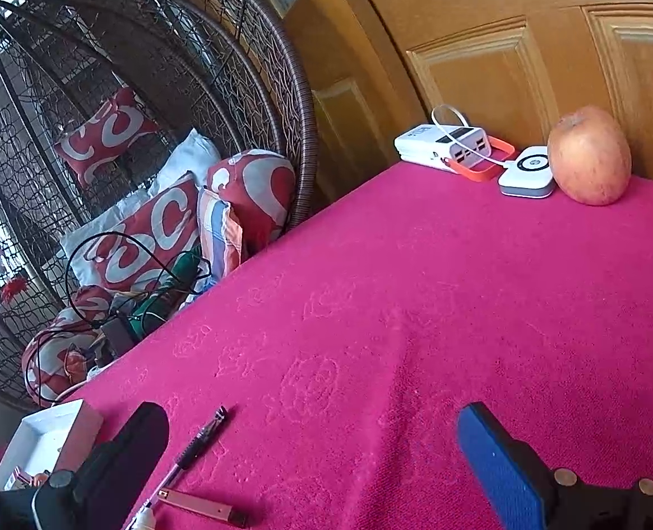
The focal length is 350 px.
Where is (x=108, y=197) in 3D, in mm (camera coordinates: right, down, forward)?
(-701, -240, 950)

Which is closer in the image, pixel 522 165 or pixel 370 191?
pixel 522 165

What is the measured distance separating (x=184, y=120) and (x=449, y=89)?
78.1 centimetres

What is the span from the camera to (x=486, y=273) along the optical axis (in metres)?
0.246

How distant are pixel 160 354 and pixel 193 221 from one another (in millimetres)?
501

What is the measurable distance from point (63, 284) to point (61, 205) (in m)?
0.268

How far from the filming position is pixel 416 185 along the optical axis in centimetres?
43.1

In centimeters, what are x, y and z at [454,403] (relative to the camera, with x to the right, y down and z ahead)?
(7.4, 7.7, 17.6)

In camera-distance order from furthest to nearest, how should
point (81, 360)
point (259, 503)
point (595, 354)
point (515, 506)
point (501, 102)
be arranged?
point (81, 360) > point (501, 102) > point (259, 503) > point (595, 354) > point (515, 506)

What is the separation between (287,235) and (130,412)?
1.052 feet

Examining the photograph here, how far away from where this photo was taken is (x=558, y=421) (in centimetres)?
13.3

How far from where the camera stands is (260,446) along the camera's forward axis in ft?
0.708

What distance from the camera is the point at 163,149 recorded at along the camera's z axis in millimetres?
950

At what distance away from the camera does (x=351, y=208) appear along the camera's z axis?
468mm

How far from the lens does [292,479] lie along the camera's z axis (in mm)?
182

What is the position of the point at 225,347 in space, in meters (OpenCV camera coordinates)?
(-0.106, 0.085, 0.342)

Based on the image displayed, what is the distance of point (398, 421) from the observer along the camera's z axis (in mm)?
183

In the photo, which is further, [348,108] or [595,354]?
[348,108]

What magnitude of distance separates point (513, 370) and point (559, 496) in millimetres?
132

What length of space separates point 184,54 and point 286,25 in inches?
13.07

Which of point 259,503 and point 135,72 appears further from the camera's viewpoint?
point 135,72

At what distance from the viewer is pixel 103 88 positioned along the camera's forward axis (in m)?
0.781

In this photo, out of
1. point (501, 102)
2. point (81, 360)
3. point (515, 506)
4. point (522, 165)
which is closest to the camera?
point (515, 506)
